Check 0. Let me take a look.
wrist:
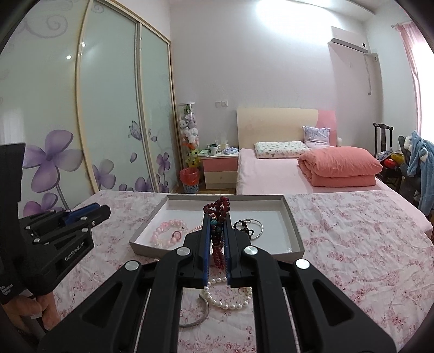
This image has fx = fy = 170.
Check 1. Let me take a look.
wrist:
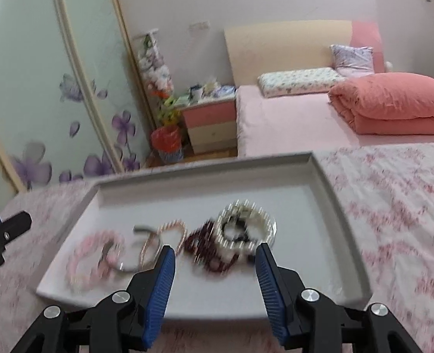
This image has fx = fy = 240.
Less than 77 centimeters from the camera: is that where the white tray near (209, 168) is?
yep
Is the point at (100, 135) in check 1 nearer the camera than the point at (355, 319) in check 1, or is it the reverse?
the point at (355, 319) in check 1
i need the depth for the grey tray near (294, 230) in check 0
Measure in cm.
29 centimeters
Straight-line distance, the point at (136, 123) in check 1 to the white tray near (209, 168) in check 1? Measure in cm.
188 centimeters
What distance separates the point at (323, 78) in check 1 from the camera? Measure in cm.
157 centimeters
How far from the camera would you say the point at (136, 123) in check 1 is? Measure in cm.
200 centimeters
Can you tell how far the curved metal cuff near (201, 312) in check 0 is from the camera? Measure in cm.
18 centimeters
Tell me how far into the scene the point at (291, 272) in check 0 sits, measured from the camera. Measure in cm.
6 centimeters
